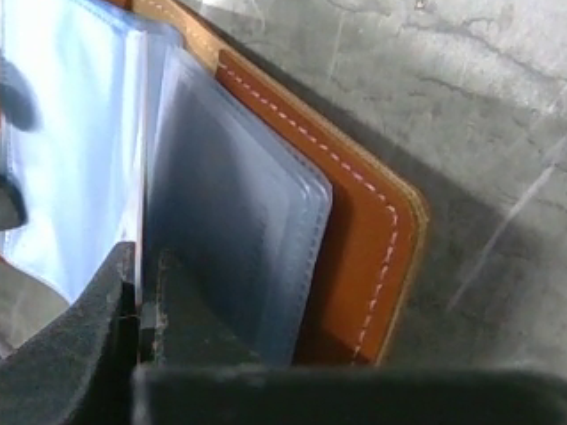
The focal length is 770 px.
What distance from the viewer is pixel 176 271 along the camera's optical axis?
0.124m

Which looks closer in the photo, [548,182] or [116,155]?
[548,182]

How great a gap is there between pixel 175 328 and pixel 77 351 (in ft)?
0.045

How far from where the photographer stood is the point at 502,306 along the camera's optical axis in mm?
127

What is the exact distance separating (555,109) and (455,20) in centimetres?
2.0

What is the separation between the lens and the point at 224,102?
0.481ft

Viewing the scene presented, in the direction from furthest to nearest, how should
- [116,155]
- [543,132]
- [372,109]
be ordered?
[116,155], [372,109], [543,132]

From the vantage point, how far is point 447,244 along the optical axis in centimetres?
13.2

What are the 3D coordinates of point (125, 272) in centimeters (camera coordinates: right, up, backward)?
(-2.6, -1.0, -12.4)

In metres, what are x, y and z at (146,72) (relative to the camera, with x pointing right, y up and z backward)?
(-0.029, 0.030, -0.160)

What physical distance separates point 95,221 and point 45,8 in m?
0.054

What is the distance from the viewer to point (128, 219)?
6.95 inches

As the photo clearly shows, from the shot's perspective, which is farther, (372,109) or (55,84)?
(55,84)

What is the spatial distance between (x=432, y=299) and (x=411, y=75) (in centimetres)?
3.8

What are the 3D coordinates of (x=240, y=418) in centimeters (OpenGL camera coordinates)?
(-0.2, -0.9, -3.3)

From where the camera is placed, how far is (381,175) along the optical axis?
0.128m

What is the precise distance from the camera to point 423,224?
0.422 ft

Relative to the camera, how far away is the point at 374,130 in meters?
0.136

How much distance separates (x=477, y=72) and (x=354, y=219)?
3.0 centimetres

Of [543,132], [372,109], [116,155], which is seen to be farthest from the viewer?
[116,155]

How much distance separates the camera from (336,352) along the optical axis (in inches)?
5.43
